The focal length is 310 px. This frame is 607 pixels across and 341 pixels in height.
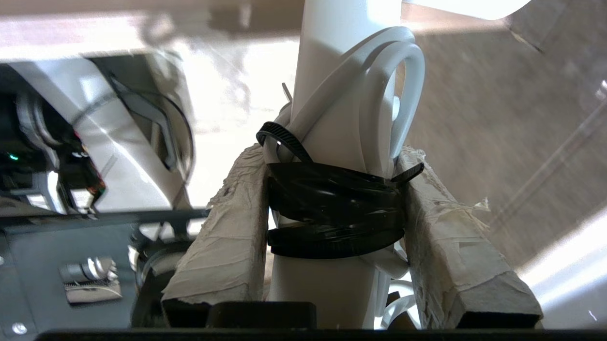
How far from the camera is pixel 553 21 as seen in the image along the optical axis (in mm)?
277

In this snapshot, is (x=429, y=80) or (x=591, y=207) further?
(x=429, y=80)

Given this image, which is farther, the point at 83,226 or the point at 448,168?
the point at 448,168

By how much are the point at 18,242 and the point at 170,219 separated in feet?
0.506

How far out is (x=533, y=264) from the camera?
1.141 ft

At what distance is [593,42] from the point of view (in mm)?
249

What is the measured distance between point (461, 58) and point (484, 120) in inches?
3.56

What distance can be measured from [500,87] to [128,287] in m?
0.493

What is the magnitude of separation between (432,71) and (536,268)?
0.296 meters

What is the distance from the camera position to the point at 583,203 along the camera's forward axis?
0.278 meters

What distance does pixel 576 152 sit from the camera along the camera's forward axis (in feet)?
0.904

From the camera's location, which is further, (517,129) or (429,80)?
(429,80)

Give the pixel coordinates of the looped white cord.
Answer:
[392,103]

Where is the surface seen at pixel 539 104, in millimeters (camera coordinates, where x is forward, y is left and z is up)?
(303, -234, 65)

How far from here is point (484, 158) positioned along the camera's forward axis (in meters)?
0.387

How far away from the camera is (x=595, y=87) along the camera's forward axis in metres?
0.253

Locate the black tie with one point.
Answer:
[334,209]

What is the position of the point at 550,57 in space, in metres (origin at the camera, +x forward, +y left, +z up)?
(0.285, -0.231, 0.106)

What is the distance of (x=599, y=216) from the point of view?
276 millimetres
